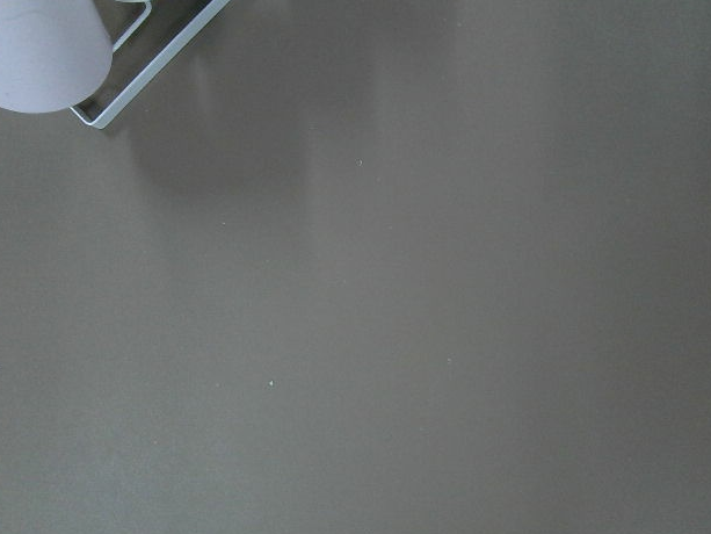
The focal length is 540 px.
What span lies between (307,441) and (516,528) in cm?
16.0

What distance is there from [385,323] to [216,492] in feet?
0.565

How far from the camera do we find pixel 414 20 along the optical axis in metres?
0.359

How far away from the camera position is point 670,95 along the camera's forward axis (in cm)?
35.6

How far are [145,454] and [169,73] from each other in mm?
266

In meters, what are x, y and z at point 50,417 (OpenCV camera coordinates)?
(-0.219, 0.108, 0.385)

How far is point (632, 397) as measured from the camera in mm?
370

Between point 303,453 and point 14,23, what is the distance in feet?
0.986

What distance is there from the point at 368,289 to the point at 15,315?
250mm

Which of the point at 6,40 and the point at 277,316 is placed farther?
the point at 277,316

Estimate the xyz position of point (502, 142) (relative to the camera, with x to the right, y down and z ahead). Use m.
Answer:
(0.098, -0.083, 0.362)

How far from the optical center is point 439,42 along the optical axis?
1.178 ft

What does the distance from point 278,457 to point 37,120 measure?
288 millimetres

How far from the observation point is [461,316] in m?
0.370

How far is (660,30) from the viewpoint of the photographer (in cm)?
35.4

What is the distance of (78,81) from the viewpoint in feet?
0.913

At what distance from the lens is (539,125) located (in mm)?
360

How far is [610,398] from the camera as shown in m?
0.371

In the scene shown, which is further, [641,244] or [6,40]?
[641,244]

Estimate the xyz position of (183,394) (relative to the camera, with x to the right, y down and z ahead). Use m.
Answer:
(-0.121, 0.090, 0.380)
